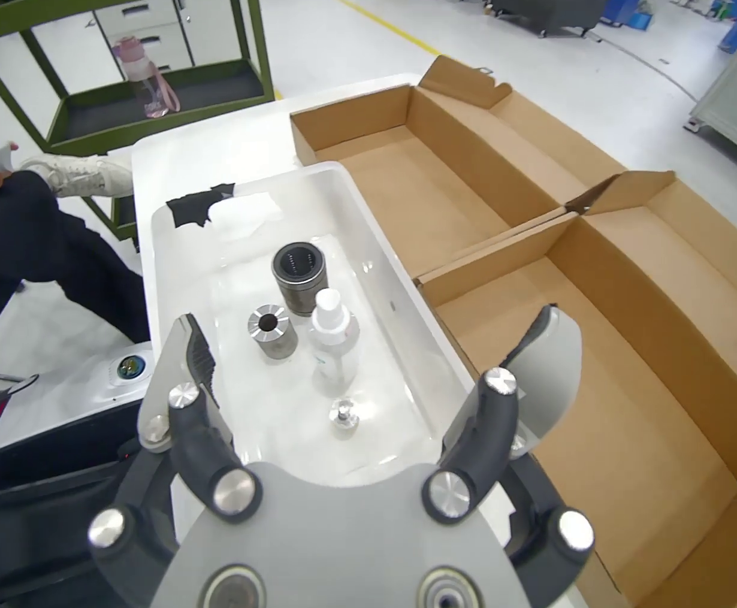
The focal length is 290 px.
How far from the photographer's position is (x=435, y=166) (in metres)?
0.437

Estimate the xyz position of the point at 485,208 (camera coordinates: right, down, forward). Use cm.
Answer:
(16.2, -13.5, 39.7)

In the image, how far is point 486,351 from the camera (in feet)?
0.992

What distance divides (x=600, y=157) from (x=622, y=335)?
0.315 meters

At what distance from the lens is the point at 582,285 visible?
0.335 meters

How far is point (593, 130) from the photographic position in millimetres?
1588

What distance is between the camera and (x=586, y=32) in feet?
8.283

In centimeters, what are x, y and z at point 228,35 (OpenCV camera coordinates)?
(-74.6, -143.3, 136.1)

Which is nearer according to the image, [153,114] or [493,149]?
[493,149]

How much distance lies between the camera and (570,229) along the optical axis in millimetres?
323

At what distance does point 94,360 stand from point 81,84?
96.34 inches

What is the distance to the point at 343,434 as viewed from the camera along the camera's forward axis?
0.264 meters

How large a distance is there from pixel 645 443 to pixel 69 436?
2.736 feet

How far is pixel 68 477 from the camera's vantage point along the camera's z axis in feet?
1.602

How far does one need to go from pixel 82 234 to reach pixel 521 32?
360.0cm

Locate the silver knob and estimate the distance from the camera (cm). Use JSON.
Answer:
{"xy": [344, 413], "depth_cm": 25.4}

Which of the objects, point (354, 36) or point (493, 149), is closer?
point (493, 149)

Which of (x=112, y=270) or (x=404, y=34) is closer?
(x=112, y=270)
